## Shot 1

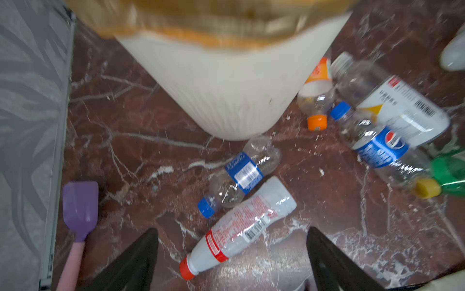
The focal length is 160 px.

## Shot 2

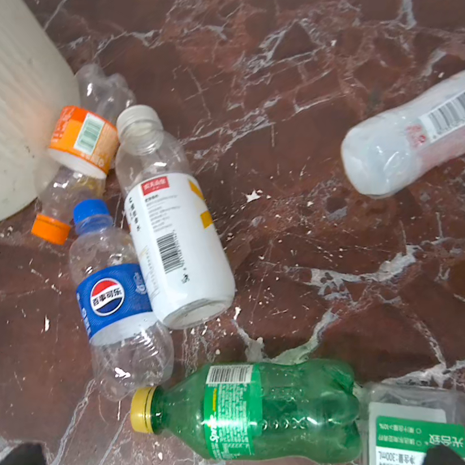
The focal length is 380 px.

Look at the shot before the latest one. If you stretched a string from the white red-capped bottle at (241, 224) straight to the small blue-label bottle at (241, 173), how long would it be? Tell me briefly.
About 0.068m apart.
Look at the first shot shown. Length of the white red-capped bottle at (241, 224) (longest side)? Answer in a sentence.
I'd put the white red-capped bottle at (241, 224) at 0.204m.
